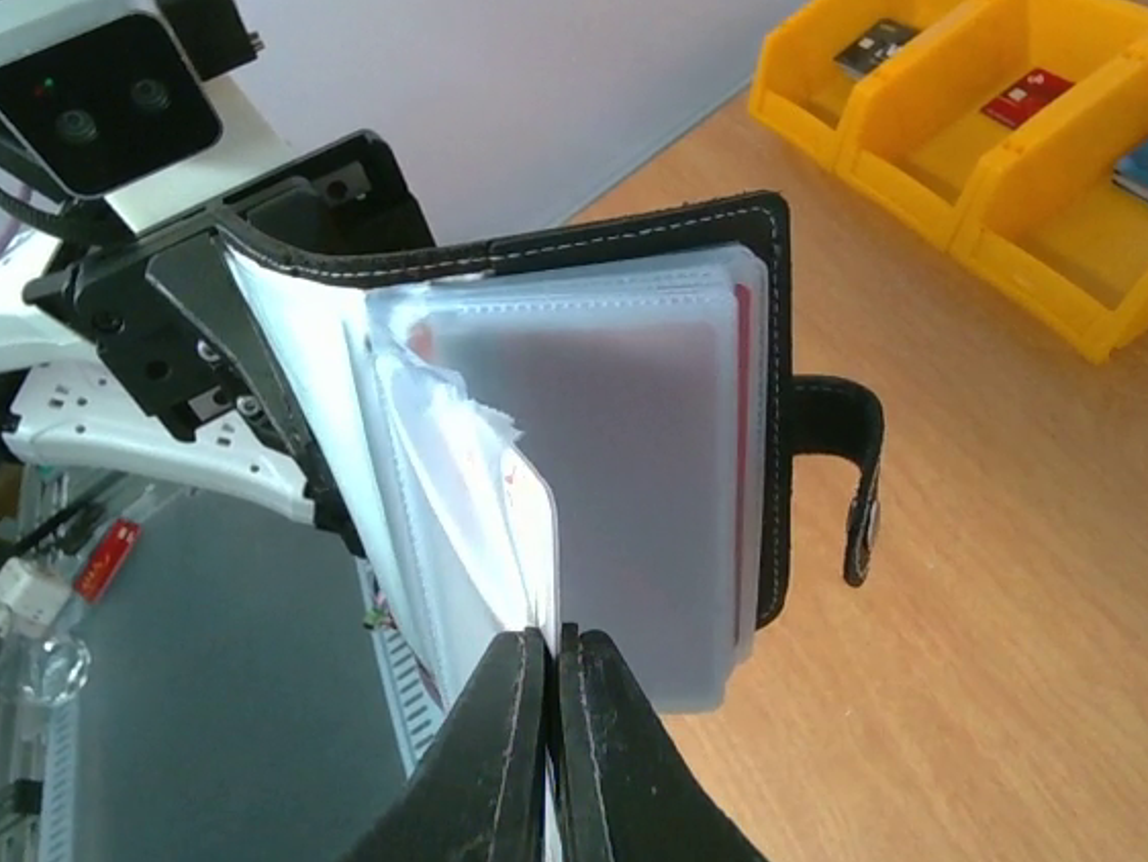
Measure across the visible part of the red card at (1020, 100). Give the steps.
Physical span ≈ 5.0 cm
Edges: (997, 119), (1054, 76)
Apparent span = √((1054 − 997)² + (119 − 76)²) = 71 px
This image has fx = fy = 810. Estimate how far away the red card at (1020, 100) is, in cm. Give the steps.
Depth = focal length × physical span / apparent span = 810 × 5.0 / 71 = 57.0 cm
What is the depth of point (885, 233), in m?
0.598
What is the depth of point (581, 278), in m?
0.139
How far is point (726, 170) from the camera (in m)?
0.711
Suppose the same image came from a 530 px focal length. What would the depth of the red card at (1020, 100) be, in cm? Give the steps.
Depth = focal length × physical span / apparent span = 530 × 5.0 / 71 = 37.3 cm
